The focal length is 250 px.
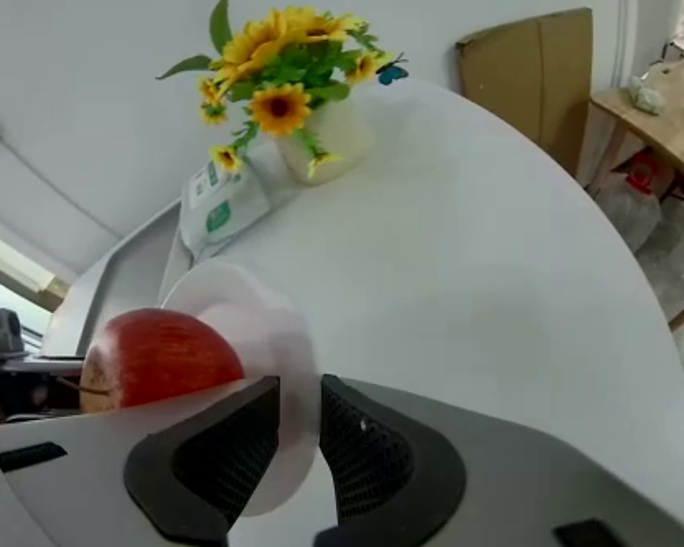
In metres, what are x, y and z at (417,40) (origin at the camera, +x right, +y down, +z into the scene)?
(0.191, -0.507, 0.422)

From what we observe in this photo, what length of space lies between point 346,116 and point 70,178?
0.722 m

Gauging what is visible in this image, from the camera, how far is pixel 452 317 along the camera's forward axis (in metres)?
0.154

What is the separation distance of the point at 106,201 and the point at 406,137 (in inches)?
29.13

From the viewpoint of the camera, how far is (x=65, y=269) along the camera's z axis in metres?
0.556

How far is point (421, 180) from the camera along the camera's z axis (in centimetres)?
21.2

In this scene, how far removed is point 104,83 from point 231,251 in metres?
0.497

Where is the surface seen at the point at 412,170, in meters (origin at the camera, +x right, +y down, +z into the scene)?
(0.068, -0.094, 0.221)

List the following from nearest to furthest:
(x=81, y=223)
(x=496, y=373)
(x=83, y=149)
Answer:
(x=496, y=373), (x=83, y=149), (x=81, y=223)

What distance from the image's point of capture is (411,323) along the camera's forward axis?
162 millimetres

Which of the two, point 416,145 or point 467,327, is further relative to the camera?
point 416,145

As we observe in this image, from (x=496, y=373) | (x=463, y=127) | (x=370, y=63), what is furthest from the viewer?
(x=463, y=127)

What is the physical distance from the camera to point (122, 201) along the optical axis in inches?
19.52

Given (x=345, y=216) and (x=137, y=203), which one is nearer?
(x=345, y=216)

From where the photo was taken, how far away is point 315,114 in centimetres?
19.4

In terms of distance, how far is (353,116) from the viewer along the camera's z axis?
22.1 cm

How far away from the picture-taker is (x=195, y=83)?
364 millimetres

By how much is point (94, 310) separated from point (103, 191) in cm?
37.1

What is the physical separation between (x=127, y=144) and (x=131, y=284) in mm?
367

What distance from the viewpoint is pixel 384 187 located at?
0.225 m

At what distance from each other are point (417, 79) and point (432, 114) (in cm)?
10.6

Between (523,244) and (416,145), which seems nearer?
(523,244)

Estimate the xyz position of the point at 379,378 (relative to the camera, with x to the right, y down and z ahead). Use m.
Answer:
(0.025, 0.065, 0.153)
